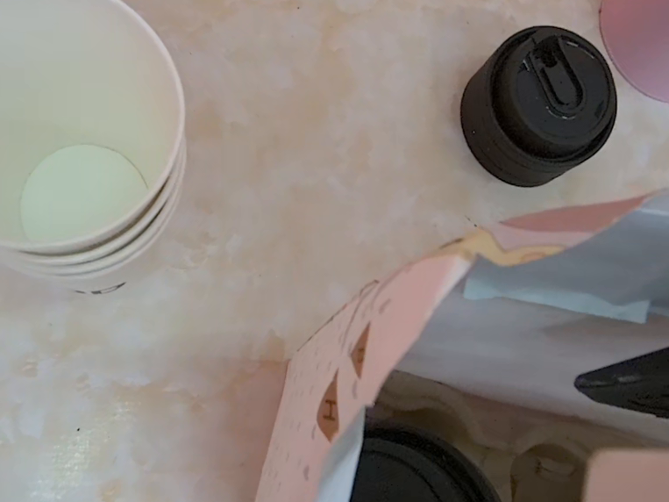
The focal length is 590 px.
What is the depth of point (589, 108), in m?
0.36
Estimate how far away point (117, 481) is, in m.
0.31
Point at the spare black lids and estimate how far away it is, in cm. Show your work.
Location: (539, 108)
Opposite edges: (487, 60), (592, 157)
Apparent size = √((592 - 487)² + (157 - 60)²) = 143 px
Actual size ≈ 8.7 cm
Depth = focal length · actual size / apparent size = 590 · 8.7 / 143 = 35.9 cm
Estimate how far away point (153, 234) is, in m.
0.22
